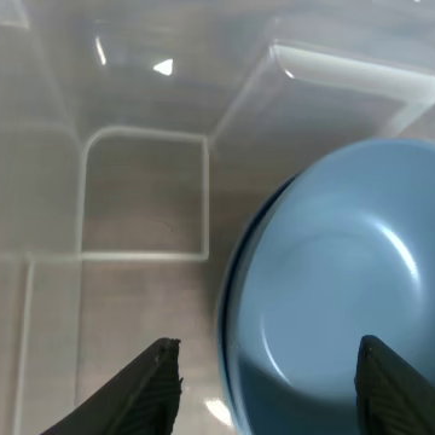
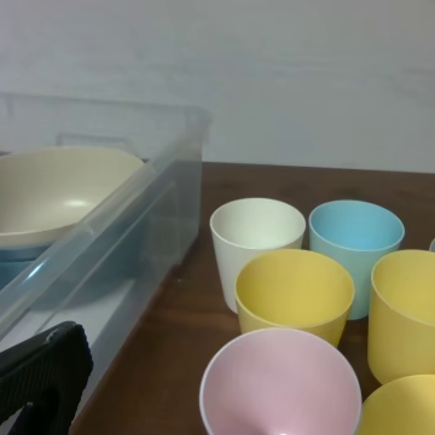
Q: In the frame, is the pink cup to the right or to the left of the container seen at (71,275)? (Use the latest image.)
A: right
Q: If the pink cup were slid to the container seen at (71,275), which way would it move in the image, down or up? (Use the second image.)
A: up
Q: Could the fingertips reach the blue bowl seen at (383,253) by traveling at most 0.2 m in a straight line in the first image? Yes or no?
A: yes
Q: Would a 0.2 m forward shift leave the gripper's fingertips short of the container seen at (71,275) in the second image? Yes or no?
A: no
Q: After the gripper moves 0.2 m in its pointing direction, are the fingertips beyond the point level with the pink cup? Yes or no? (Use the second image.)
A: yes
